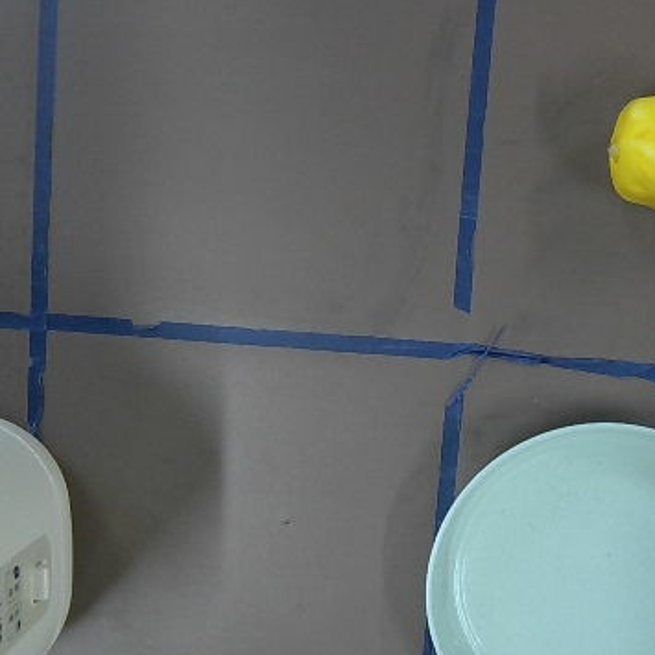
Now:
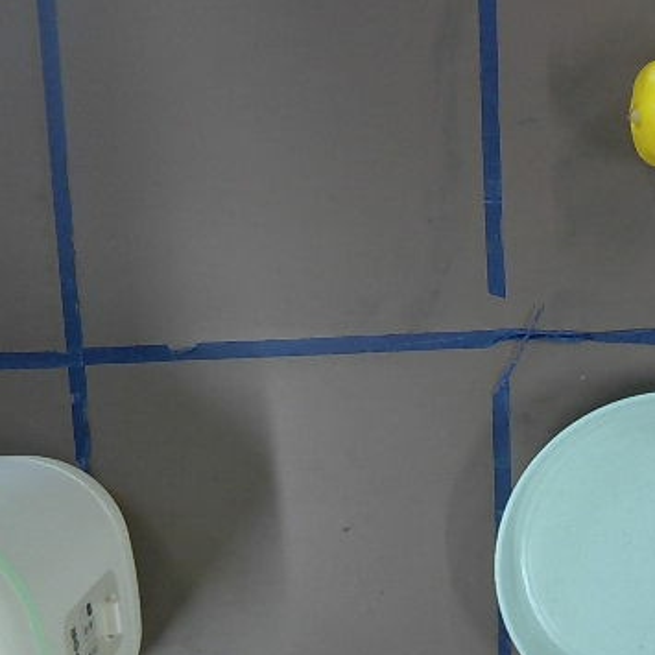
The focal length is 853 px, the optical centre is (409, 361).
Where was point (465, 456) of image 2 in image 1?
[412, 464]
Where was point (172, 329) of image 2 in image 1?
[137, 305]
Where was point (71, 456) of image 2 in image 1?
[21, 419]
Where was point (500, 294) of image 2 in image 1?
[465, 308]
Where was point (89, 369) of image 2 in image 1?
[50, 335]
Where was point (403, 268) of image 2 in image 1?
[371, 272]
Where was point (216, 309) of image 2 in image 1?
[183, 290]
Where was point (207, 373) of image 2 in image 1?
[166, 352]
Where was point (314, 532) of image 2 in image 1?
[254, 521]
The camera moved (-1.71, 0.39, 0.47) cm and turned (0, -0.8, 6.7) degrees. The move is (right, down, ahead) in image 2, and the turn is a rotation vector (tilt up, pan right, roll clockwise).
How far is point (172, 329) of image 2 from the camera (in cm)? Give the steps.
In image 1: (137, 305)
Lens distortion: small
Without the rotation = (137, 305) rotated by (0, 0.8, -6.7) degrees = (145, 337)
Disparity in x = 145 - 172 = -27 px
Pixels from centre = 145 - 409 = -264 px
Depth = (focal length · move right - pixels from centre · move ahead) / disparity = (853 · (-1.71) - (-264) · 0.47) / (-27) = (-1458.63 - (-124.08)) / (-27) = -1334.55 / (-27) = 49.4 cm
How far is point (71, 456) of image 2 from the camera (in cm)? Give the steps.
In image 1: (21, 419)
Lens distortion: small
Without the rotation = (21, 419) rotated by (0, 0.8, -6.7) degrees = (45, 463)
Disparity in x = 45 - 71 = -26 px
Pixels from centre = 45 - 409 = -364 px
Depth = (focal length · move right - pixels from centre · move ahead) / disparity = (853 · (-1.71) - (-364) · 0.47) / (-26) = (-1458.63 - (-171.08)) / (-26) = -1287.55 / (-26) = 49.5 cm
